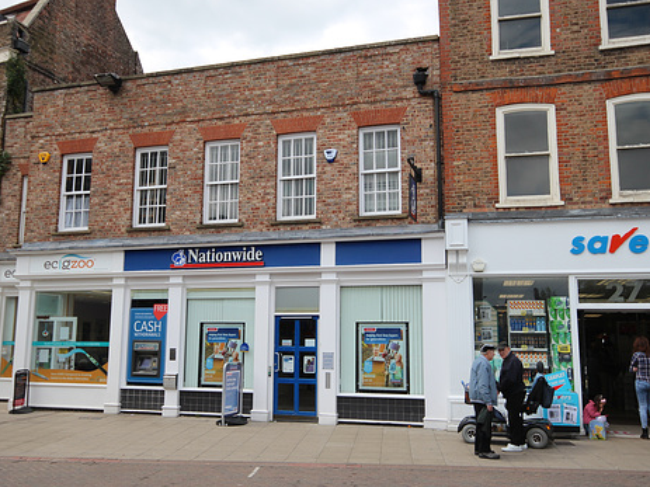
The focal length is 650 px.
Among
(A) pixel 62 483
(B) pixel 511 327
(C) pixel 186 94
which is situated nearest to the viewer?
(A) pixel 62 483

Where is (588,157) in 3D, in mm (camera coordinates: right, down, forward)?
(5179, -1686, 13060)

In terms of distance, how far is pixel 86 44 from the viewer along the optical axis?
2184cm

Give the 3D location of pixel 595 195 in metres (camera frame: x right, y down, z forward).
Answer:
(5.26, -0.93, 12.92)

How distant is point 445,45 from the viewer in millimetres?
13991

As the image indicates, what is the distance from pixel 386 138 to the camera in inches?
565

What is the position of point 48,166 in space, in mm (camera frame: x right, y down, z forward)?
(-7187, -2007, 16705)

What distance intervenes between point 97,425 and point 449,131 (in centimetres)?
956

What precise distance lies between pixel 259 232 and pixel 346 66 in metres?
4.20

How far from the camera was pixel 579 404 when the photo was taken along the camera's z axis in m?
12.0

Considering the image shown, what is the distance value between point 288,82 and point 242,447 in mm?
8159

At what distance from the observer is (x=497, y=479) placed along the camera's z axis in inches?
347

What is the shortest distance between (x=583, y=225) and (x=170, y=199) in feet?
29.8

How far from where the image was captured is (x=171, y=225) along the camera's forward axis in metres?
15.4

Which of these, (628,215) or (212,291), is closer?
(628,215)

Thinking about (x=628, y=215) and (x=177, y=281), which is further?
(x=177, y=281)

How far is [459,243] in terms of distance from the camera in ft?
42.8

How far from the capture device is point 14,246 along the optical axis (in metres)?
17.9

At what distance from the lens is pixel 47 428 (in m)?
13.1

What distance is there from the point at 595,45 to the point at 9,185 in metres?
15.5

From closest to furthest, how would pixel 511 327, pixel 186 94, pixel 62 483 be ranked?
pixel 62 483, pixel 511 327, pixel 186 94

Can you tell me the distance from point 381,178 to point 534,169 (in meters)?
3.13

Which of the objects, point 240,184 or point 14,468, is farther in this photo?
point 240,184
